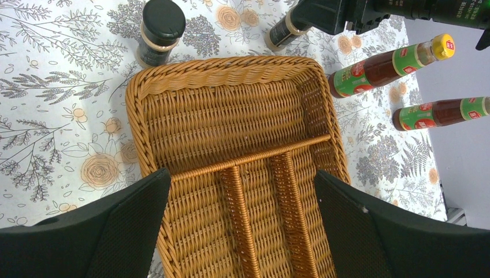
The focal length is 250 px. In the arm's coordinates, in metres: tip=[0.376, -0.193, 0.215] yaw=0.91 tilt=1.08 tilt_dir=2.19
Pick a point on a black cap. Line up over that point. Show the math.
Black cap: at (164, 17)
Where the gripper would land: (181, 173)
Error right in the image ≈ -0.034 m
Error up in the image ≈ 0.148 m
Image right, in the arm's axes = (cos(yaw), sin(yaw)) = (cos(0.91), sin(0.91)) = (0.614, 0.790)
Image up, in the arm's axes = (-sin(yaw), cos(yaw)) = (-0.790, 0.614)
Move = error right * image right + error up * image up = -0.034 * (0.614, 0.790) + 0.148 * (-0.790, 0.614) = (-0.138, 0.064) m
Target = tip + move = (0.376, -0.193) + (-0.138, 0.064) = (0.238, -0.129) m
Distance to move = sqrt((-0.138)^2 + 0.064^2) = 0.152 m
Lined up to begin with (within 0.02 m)? 0.152 >= 0.02, so no
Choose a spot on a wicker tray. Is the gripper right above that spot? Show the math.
Wicker tray: at (233, 120)
Where the gripper would land: (181, 173)
Error right in the image ≈ 0.088 m
Error up in the image ≈ 0.080 m
Image right, in the arm's axes = (cos(yaw), sin(yaw)) = (cos(0.91), sin(0.91)) = (0.614, 0.790)
Image up, in the arm's axes = (-sin(yaw), cos(yaw)) = (-0.790, 0.614)
Move = error right * image right + error up * image up = 0.088 * (0.614, 0.790) + 0.080 * (-0.790, 0.614) = (-0.009, 0.119) m
Target = tip + move = (0.376, -0.193) + (-0.009, 0.119) = (0.367, -0.074) m
Distance to move = sqrt((-0.009)^2 + 0.119^2) = 0.119 m
Lined up (within 0.02 m)? 0.119 >= 0.02, so no
